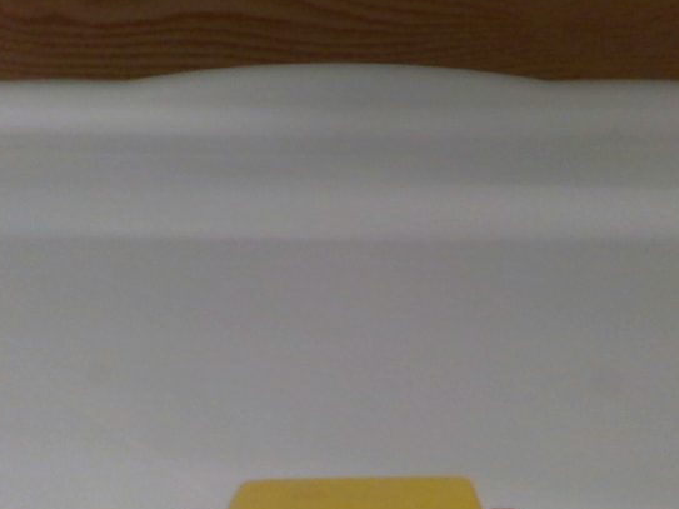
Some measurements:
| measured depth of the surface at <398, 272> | 0.366 m |
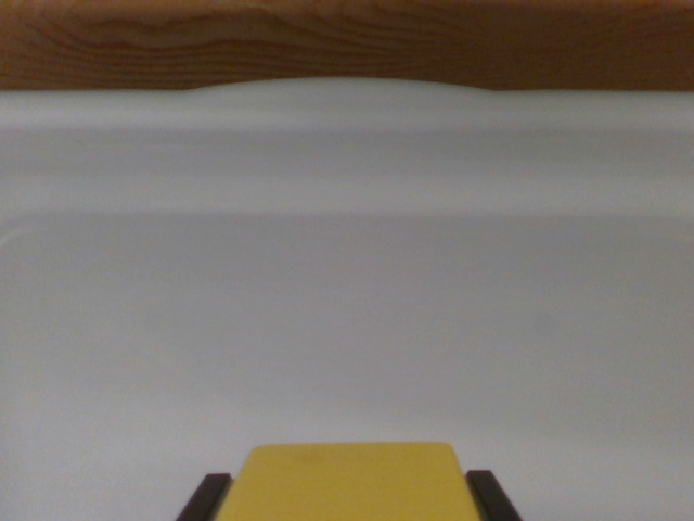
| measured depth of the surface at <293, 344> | 0.419 m |
